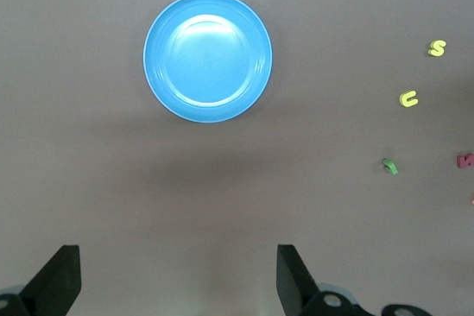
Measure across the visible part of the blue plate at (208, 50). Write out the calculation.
Real span: about 19.7 cm
Opposite edges: (143, 57), (271, 57)
Span in pixels = 271 - 143 = 128 px
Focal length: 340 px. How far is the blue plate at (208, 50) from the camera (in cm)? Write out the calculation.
Depth = focal length * real span / span in pixels = 340 * 19.7 / 128 = 52.3 cm
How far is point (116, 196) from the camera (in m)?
0.594
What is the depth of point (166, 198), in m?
0.594
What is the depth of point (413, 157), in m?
0.574
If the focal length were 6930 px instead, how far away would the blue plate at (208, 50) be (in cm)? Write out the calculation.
Depth = focal length * real span / span in pixels = 6930 * 19.7 / 128 = 1066.6 cm
